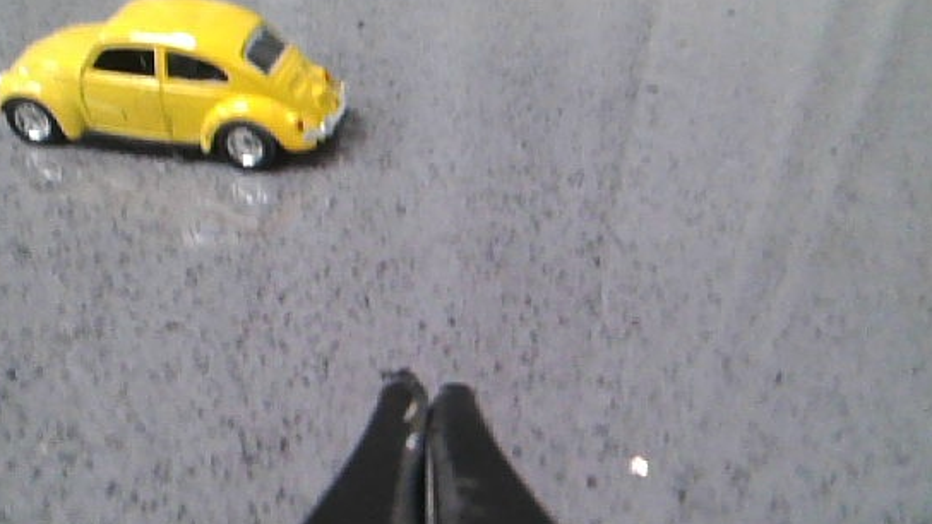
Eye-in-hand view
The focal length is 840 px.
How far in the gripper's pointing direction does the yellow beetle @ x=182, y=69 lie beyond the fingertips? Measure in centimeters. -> Moving straight along its axis, the tool tip reaches the level of the yellow beetle @ x=182, y=69 after 15.4 centimeters.
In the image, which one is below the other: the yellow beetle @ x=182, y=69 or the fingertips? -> The fingertips appear below the yellow beetle @ x=182, y=69 in the image.
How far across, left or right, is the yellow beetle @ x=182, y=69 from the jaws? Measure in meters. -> Lining my fingers up with the yellow beetle @ x=182, y=69 takes a sideways move of 0.072 meters to the left.
